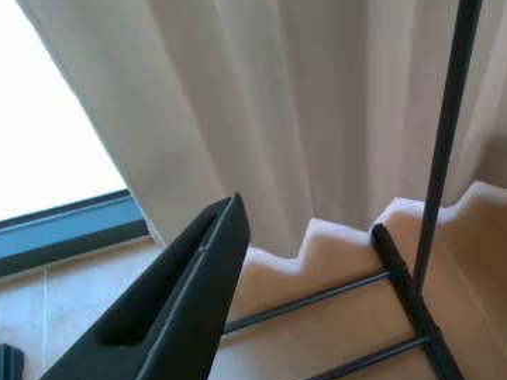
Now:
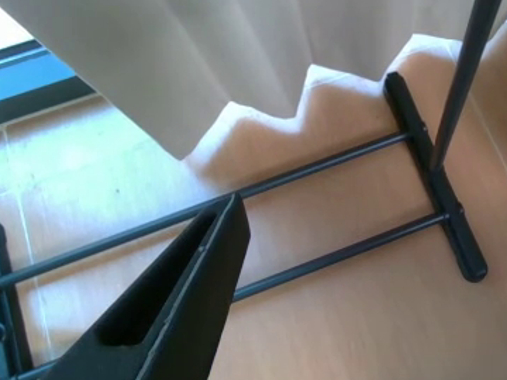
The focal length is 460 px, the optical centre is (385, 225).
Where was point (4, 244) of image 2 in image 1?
[21, 369]
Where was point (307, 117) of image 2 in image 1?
[307, 260]
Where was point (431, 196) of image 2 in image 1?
[412, 321]
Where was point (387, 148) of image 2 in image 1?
[374, 283]
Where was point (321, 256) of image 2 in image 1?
[316, 377]
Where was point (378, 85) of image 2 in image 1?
[366, 234]
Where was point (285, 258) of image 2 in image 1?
[282, 379]
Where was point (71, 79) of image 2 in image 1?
[113, 228]
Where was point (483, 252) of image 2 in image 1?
[461, 370]
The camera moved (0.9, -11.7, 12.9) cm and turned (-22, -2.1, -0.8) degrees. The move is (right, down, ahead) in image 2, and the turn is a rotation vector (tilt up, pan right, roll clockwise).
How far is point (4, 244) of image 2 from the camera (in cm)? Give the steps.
Match in image 1: (21, 369)
Lens distortion: too large to triangulate
Depth by eye ≈ 80.1 cm
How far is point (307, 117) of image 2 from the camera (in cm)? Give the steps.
Match in image 1: (307, 260)
Lens distortion: small
With the camera's turn undone = (307, 260) rotated by (22, 2.1, 0.8) degrees = (322, 78)
Parallax in y = 78 − 117 = -39 px
Pixels from centre = 78 − 225 = -147 px
Depth = (focal length × move down − pixels from centre × move ahead) / parallax = (460 × (-11.7) − (-147) × 12.9) / (-39) = (-5382 − (-1896.3)) / (-39) = -3485.7 / (-39) = 89.4 cm
